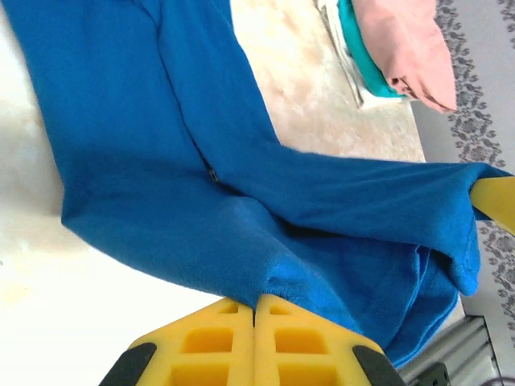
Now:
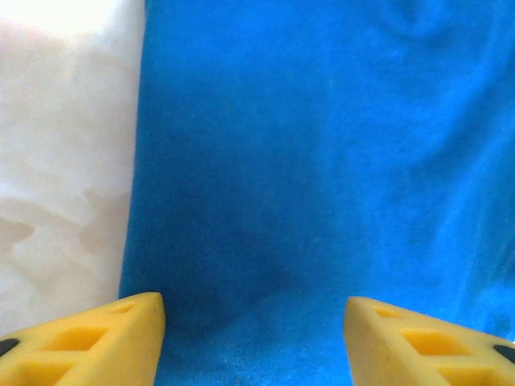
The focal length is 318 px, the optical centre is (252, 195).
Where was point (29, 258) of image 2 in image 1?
out of view
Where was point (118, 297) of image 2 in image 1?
on the gripper
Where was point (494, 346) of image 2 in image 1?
on the gripper
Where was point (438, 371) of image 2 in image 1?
on the gripper
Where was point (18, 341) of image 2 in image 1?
on the gripper
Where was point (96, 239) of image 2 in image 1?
out of view
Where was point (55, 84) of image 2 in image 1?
out of view
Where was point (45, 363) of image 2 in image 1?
on the gripper
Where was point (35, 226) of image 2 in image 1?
out of view
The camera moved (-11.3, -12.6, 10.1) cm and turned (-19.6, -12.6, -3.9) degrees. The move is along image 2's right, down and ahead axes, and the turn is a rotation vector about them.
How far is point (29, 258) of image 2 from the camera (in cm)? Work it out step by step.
Match in image 1: out of view, so can't triangulate
Depth by eye ~ 9.0 cm
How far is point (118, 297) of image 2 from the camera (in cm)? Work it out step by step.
Match in image 1: it moves with the camera, so can't triangulate
Depth by eye ~ 10.1 cm
